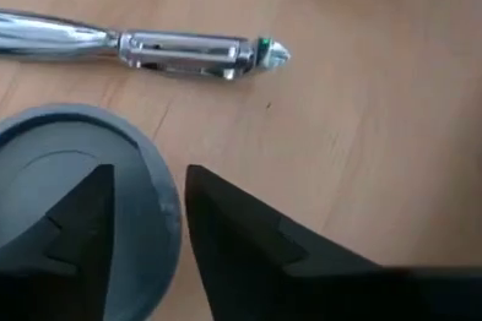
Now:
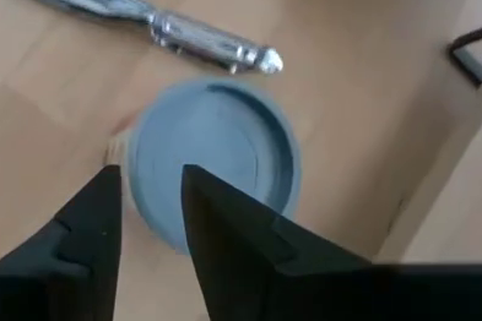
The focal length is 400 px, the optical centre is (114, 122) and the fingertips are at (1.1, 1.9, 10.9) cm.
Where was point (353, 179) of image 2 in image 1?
[441, 175]
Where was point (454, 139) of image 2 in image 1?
out of view
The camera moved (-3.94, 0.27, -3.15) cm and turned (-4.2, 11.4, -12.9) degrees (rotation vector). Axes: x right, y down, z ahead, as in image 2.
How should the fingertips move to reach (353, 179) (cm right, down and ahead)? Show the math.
Same point in image 1: (441, 175)
Lens distortion: small
Without the rotation = (441, 175) rotated by (4.2, -11.4, 12.9) degrees = (310, 195)
Disparity in x = 310 - 353 = -43 px
Pixels from centre = 310 - 114 = 196 px
Depth = (focal length * move right - pixels from centre * move ahead) / disparity = (400 * (-3.94) - 196 * (-3.15)) / (-43) = (-1576 - (-617.4)) / (-43) = -958.6 / (-43) = 22.3 cm
Right of the camera ~ 13.5 cm
Down from the camera ~ 3.2 cm
Offset = (right, down, depth) - fingertips = (13.5, 3.2, 22.3) - (1.1, 1.9, 10.9) = (12.4, 1.3, 11.4) cm
Between the fingers? no
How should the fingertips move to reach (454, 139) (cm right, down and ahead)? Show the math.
Same point in image 1: out of view, so can't triangulate
Estimated depth ~ 18.2 cm
Right of the camera ~ 15.7 cm
Down from the camera ~ 0.7 cm
Offset = (right, down, depth) - fingertips = (15.7, 0.7, 18.2) - (1.1, 1.9, 10.9) = (14.6, -1.2, 7.3) cm
Between the fingers? no
